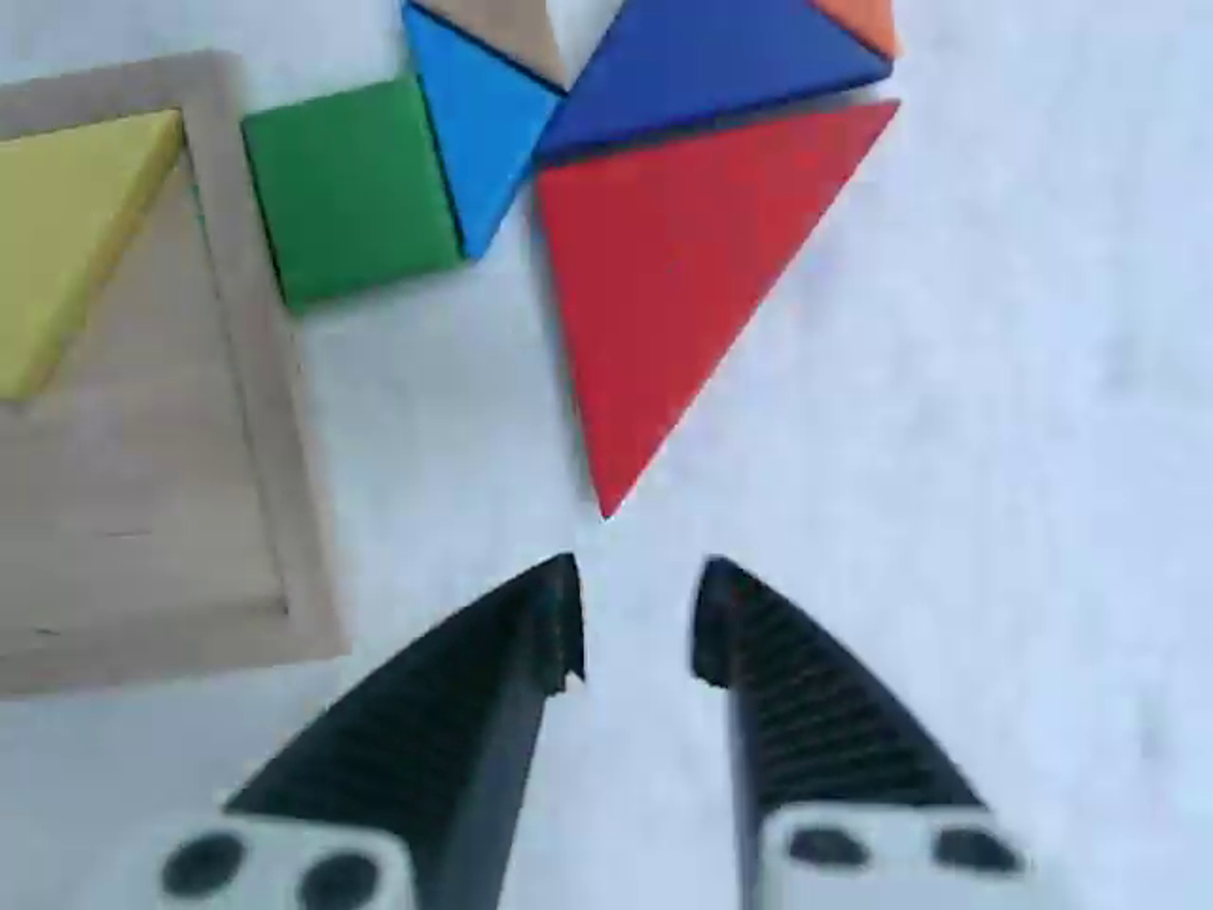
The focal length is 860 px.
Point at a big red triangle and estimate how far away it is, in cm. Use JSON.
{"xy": [683, 266], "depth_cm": 17.1}
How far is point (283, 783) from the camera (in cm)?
8.4
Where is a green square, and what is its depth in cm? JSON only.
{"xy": [351, 186], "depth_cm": 16.9}
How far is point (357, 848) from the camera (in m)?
0.07
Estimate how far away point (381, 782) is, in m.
0.09
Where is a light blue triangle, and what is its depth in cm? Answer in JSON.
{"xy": [476, 114], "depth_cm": 16.8}
